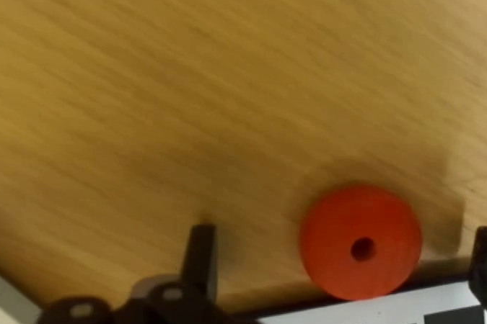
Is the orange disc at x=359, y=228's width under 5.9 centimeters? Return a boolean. True
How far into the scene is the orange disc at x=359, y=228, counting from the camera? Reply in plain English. Relative to the camera, the orange disc at x=359, y=228 sits at a depth of 0.155 meters.
